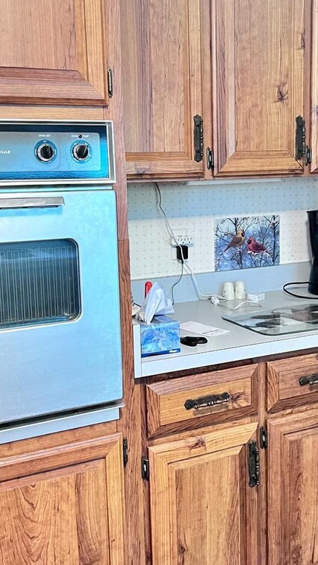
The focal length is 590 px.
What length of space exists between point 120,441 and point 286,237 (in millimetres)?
1304

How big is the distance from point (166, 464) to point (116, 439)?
20 cm

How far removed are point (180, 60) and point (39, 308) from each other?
959 mm

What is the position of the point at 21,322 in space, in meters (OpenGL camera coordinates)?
(-0.33, -0.09, -1.40)

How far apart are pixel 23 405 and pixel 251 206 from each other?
4.52 ft

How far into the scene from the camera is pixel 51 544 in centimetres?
151

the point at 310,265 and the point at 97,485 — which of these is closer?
the point at 97,485

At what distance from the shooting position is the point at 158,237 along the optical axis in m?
2.27

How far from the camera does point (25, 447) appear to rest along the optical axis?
4.77 feet

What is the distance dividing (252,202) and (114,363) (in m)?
1.18

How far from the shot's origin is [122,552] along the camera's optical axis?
63.0 inches

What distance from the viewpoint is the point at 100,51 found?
1427mm

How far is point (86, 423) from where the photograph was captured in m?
1.51

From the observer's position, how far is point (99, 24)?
55.5 inches

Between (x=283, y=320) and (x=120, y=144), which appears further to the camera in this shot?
(x=283, y=320)

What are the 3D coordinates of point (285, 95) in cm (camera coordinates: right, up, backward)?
(44, 66, -204)

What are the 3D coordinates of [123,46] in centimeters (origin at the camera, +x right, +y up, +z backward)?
(-11, 72, -177)

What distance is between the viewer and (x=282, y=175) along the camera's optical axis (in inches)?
82.3

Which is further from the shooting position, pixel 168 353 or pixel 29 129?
pixel 168 353

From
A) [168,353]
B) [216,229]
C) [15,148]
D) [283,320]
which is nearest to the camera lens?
[15,148]

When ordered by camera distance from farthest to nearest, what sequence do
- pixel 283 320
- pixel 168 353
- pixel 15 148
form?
pixel 283 320
pixel 168 353
pixel 15 148

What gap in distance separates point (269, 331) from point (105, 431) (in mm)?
628

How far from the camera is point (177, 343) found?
166 centimetres
